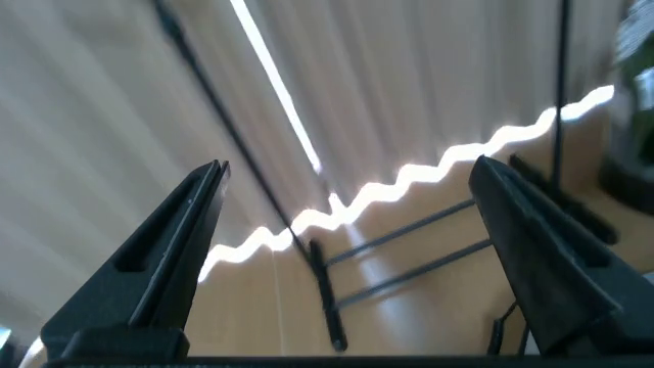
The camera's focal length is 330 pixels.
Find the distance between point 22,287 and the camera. Somewhere near 121.8 centimeters.
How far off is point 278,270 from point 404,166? I get 57.3 centimeters.
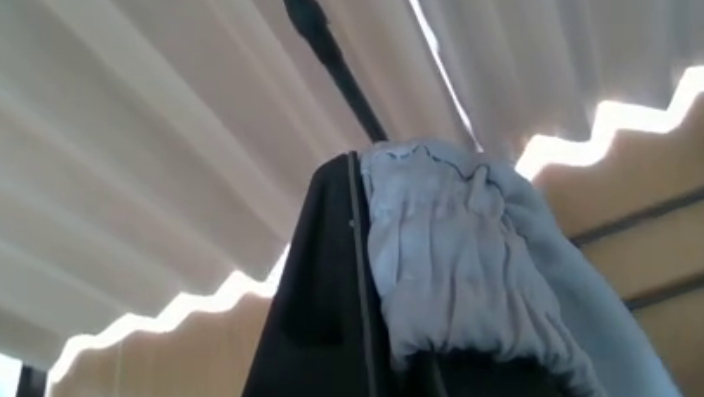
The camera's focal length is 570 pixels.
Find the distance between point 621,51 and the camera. Somewhere near 106.3 centimeters.
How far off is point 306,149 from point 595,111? I get 59.4 centimeters.
